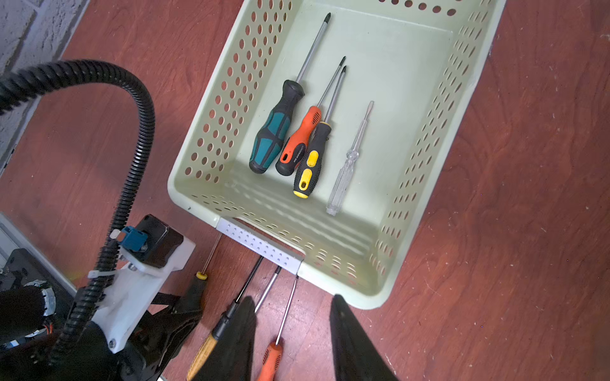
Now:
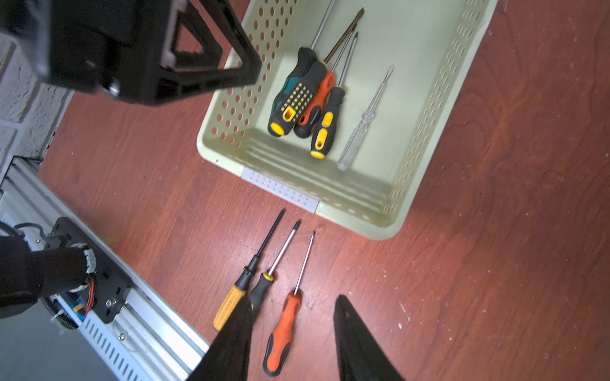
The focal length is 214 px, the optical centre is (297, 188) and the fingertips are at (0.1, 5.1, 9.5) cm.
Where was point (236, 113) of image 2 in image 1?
[213, 148]
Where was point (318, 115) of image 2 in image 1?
[302, 153]
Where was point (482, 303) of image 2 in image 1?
[468, 357]
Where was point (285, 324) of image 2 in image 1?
[265, 378]
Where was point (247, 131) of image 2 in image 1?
[227, 164]
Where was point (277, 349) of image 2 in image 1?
out of view
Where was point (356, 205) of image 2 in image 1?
[342, 249]
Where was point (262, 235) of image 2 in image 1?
[243, 276]
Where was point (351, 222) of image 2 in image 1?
[335, 286]
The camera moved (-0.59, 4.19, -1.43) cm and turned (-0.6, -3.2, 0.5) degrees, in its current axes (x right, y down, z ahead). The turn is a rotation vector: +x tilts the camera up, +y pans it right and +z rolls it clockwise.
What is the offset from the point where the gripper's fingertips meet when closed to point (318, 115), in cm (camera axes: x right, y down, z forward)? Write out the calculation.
Same point in image 1: (302, 153)
Lens distortion: small, but non-square pixels can throw off triangulation
Depth ~ 26.3 cm
Right of the camera ~ 2.6 cm
Down from the camera ~ -8.3 cm
From the fingertips = (right, down, depth) - fingertips = (2.6, -8.3, 26.3) - (0.1, 5.1, 9.5) = (2.5, -13.4, 16.8) cm
Is that point where the fingertips would close? no
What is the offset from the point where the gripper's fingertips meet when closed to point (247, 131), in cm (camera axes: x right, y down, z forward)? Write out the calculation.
Same point in image 1: (227, 164)
Lens distortion: small, but non-square pixels can throw off triangulation
Depth ~ 29.1 cm
Right of the camera ~ -6.8 cm
Down from the camera ~ -7.2 cm
From the fingertips = (right, down, depth) - fingertips = (-6.8, -7.2, 29.1) - (0.1, 5.1, 9.5) = (-6.9, -12.3, 19.6) cm
Is that point where the fingertips would close? no
